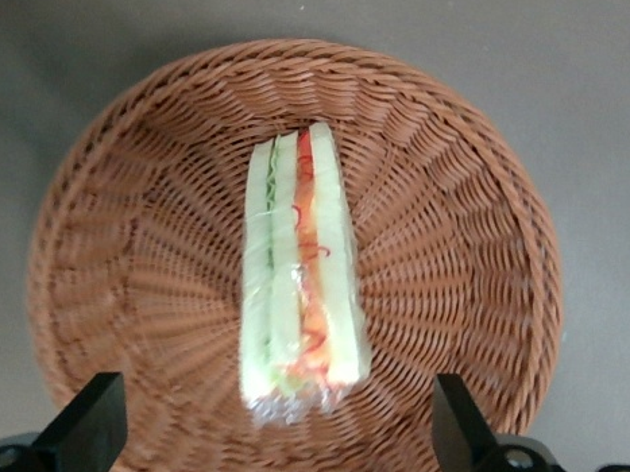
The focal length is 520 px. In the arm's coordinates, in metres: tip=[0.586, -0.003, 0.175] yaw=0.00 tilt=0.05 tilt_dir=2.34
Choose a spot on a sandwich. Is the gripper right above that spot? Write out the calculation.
Sandwich: pixel (298, 275)
Where the gripper would land: (296, 320)
Error right in the picture ≈ 0.000 m
Error up in the picture ≈ 0.016 m
Picture right, in the arm's axes = (cos(yaw), sin(yaw)) = (cos(0.00), sin(0.00)) = (1.000, 0.000)
Picture up, in the arm's axes = (-sin(yaw), cos(yaw)) = (0.000, 1.000)
Move = error right × picture right + error up × picture up = 0.000 × (1.000, 0.000) + 0.016 × (0.000, 1.000) = (0.000, 0.016) m
Target = tip + move = (0.586, -0.003) + (0.000, 0.016) = (0.586, 0.013) m
Length of the move = √(0.000² + 0.016²) = 0.016 m
Lined up (within 0.02 m)? 0.016 < 0.02, so yes
